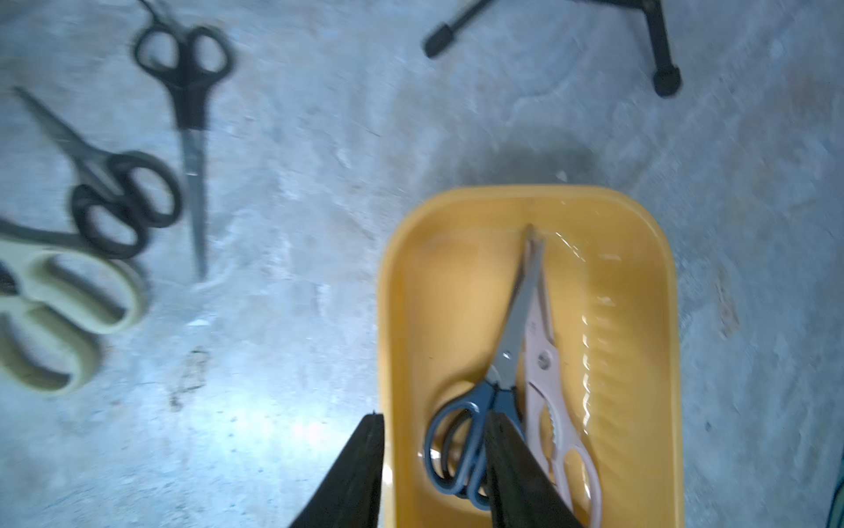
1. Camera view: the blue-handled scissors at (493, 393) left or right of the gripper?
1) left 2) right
2)
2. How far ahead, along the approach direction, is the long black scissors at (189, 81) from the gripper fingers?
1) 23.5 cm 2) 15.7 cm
2)
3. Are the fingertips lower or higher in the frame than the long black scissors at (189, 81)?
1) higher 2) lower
2)
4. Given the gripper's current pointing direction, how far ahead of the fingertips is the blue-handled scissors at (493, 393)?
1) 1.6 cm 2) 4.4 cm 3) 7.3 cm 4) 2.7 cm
3)
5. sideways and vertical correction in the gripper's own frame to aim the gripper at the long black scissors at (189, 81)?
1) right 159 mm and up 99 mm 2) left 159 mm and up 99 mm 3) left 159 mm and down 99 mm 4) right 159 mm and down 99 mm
2)
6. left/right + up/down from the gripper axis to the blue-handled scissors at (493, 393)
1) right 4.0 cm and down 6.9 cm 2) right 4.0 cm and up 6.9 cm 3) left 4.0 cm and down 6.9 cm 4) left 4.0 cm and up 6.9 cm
1)
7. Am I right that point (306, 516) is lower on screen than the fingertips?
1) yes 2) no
1)
